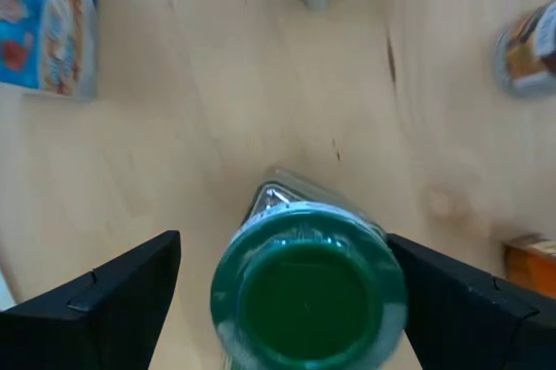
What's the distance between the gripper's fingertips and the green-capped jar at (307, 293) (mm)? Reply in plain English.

From the fingertips, the distance to the green-capped jar at (307, 293) comes to 36 mm.

